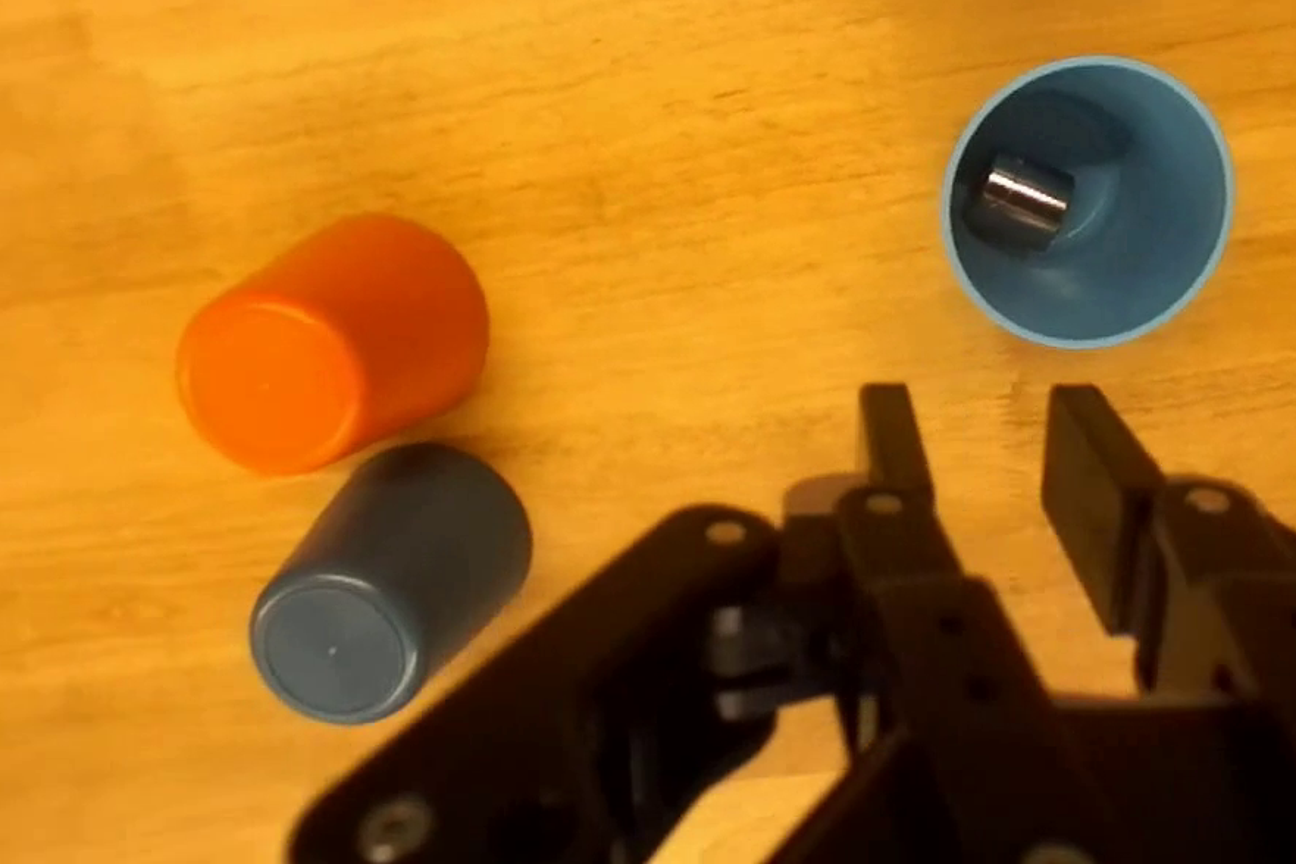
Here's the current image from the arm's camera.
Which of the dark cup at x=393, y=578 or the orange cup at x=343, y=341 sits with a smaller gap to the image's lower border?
the dark cup
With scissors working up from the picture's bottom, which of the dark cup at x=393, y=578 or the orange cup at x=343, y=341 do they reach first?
the dark cup
